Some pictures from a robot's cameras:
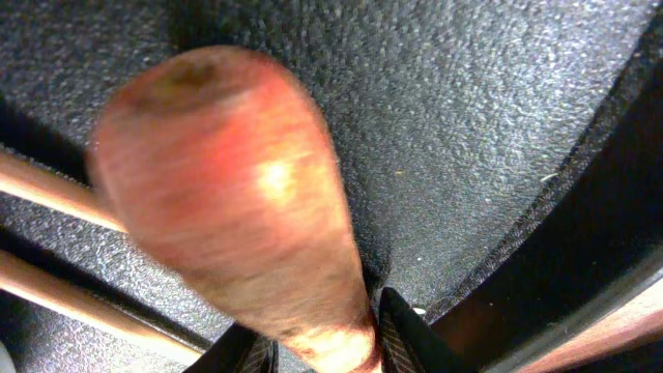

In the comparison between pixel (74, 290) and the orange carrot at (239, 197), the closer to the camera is the orange carrot at (239, 197).
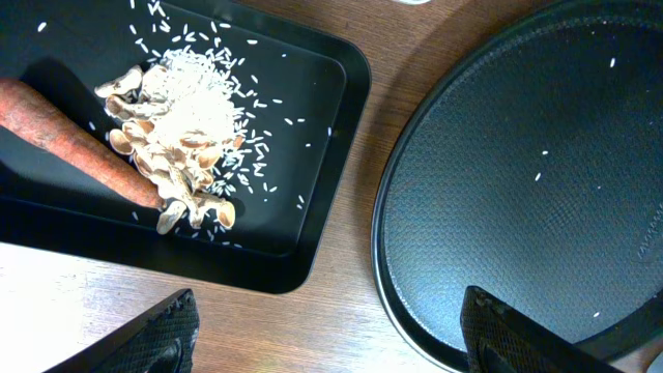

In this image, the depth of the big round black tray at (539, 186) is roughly 0.29 m.
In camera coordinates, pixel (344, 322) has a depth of 0.32 m.
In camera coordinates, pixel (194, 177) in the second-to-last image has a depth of 0.05 m.
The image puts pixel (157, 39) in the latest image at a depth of 0.23 m.
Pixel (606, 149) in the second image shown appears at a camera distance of 0.29 m.
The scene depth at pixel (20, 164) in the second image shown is 0.24 m.
